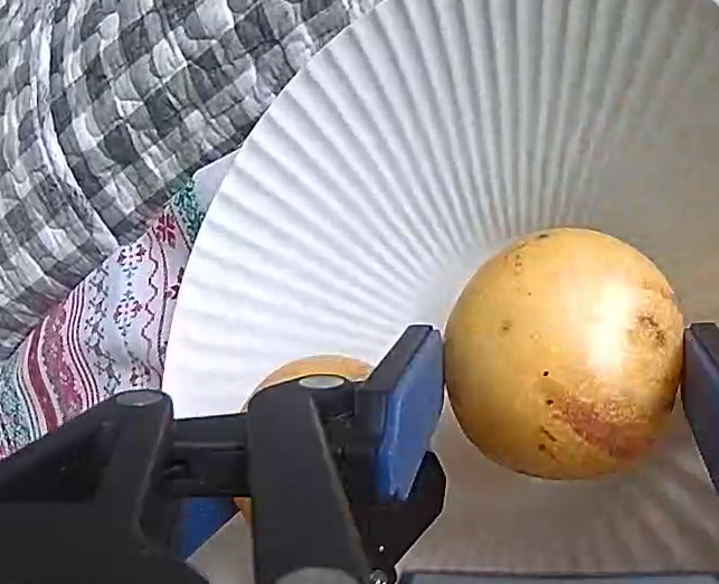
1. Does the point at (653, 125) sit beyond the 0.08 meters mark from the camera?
yes
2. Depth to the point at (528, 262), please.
Close to 0.144 meters.
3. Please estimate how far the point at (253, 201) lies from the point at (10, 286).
roughly 0.209 meters
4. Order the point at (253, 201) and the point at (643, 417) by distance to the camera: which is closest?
The point at (643, 417) is nearer.
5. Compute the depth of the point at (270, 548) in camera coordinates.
The camera is 0.070 meters from the point at (270, 548).
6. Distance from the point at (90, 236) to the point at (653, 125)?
0.279 meters or so.
